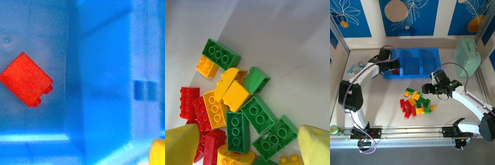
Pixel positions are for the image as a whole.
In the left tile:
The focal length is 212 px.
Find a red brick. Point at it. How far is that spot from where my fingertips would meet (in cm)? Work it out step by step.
Where the fingertips would meet: pixel (57, 150), depth ~ 9.4 cm
Red brick: pixel (25, 79), depth ~ 18.2 cm
Forward = object depth - fingertip depth = 18.2 - 9.4 = 8.8 cm
Right of the fingertips ~ -2.6 cm
Down from the fingertips ~ -2.9 cm
Straight-line distance = sqrt(forward**2 + right**2 + down**2) = sqrt(8.8**2 + (-2.6)**2 + (-2.9)**2) = 9.6 cm
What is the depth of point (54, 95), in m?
0.220
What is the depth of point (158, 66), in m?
0.129
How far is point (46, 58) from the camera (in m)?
0.220
